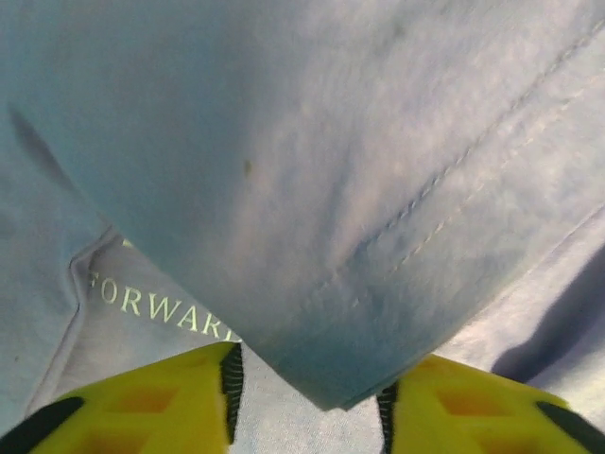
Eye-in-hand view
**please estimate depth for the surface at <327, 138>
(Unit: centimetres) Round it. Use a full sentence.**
The camera sees the surface at <327, 138> at a depth of 9 cm.

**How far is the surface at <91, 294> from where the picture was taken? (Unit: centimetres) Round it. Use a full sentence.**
The estimated depth of the surface at <91, 294> from the camera is 13 cm.

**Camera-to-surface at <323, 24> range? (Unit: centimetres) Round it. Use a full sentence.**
Measured from the camera, the surface at <323, 24> is 10 cm away.

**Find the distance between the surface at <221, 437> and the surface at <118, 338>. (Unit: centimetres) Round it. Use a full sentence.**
The surface at <221, 437> and the surface at <118, 338> are 8 cm apart.

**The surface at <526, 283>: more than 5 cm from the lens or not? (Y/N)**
Y

